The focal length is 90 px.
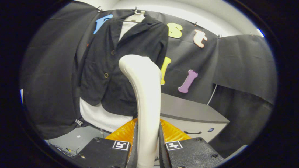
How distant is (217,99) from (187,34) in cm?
94.0

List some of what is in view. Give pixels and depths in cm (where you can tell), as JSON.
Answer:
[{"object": "hanger", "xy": [136, 16]}, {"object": "grey cabinet", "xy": [190, 112], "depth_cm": 40.3}, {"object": "dark blazer", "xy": [113, 67], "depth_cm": 37.2}, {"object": "white garment steamer", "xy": [144, 94], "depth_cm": 12.1}]

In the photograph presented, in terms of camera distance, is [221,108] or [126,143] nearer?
[126,143]

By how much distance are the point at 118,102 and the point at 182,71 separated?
732 mm

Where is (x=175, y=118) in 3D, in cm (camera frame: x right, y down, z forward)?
(11.0, 17.3, 33.3)

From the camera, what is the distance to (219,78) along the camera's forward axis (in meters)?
0.736

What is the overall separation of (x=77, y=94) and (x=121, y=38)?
44.38 inches

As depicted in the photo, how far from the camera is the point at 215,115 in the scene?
42.8 centimetres

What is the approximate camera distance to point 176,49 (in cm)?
82.3

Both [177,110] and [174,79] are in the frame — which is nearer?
[177,110]

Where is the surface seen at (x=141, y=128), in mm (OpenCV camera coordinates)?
(-11, 71, 105)

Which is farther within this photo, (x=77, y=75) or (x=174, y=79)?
(x=174, y=79)

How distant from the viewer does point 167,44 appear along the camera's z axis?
0.419 metres

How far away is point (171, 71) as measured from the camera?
87.7 centimetres

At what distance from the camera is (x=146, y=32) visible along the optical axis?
36.6 cm

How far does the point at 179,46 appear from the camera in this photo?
0.815m

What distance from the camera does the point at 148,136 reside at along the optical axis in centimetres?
9.6

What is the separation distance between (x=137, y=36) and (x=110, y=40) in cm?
13.8
